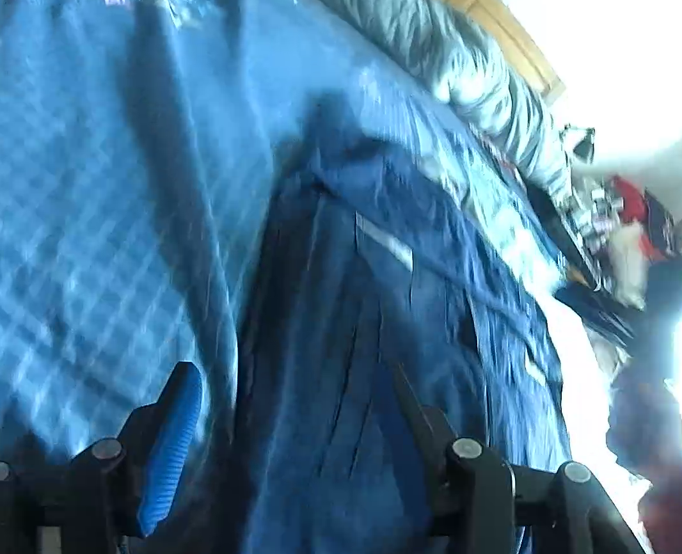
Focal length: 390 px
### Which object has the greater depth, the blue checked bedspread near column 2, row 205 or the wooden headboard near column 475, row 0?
the wooden headboard

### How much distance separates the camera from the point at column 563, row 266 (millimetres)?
1146 millimetres

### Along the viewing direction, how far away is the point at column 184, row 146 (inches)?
8.1 inches

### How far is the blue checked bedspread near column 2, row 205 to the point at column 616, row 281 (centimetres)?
213.9 centimetres

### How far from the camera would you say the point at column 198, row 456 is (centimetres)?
13.1 centimetres

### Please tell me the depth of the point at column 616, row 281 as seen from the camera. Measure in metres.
1.624 metres

